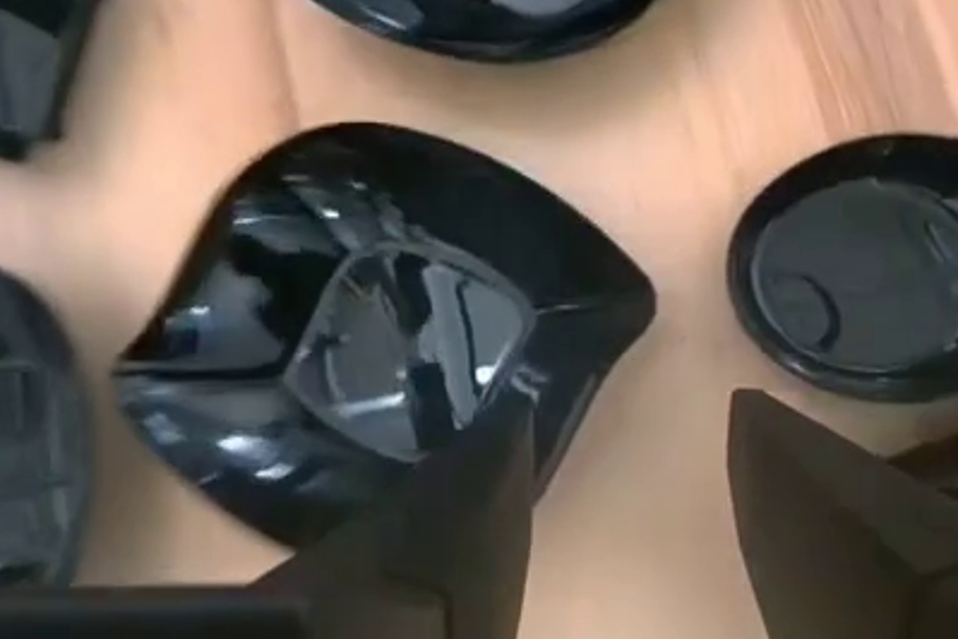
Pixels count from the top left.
Input: Are the gripper and the rounded teardrop plate at 882,282 aligned to within 0.8 inches? Yes or no?
Output: No.
Input: How much further along its pointing direction must the tool tip go to reach the level of the slim teardrop plate at 954,287 in inches?
Output: 1.3 inches.
Input: Distance and direction, both horizontal and vertical, from the gripper's aim to the slim teardrop plate at 954,287 in inches?
Output: 2.3 inches right; 0.3 inches up.
